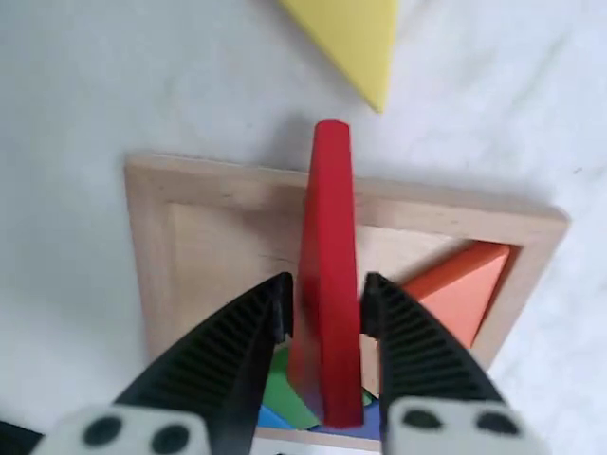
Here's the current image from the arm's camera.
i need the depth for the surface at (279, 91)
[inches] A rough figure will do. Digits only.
4
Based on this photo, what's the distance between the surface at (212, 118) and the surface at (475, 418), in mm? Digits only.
88
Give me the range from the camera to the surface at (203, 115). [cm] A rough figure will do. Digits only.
11
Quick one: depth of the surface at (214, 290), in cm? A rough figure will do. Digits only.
14
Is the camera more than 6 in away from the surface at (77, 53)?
No.
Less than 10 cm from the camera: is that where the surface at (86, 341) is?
No.
